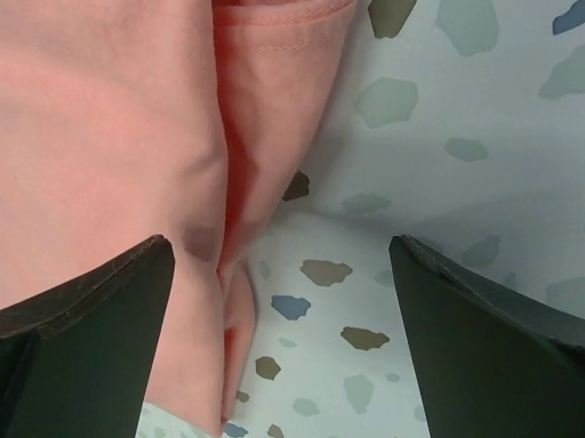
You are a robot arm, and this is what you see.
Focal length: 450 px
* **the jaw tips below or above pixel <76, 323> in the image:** above
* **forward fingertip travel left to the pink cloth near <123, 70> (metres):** 0.033
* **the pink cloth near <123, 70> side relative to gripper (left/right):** left
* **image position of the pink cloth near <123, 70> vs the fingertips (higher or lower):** higher
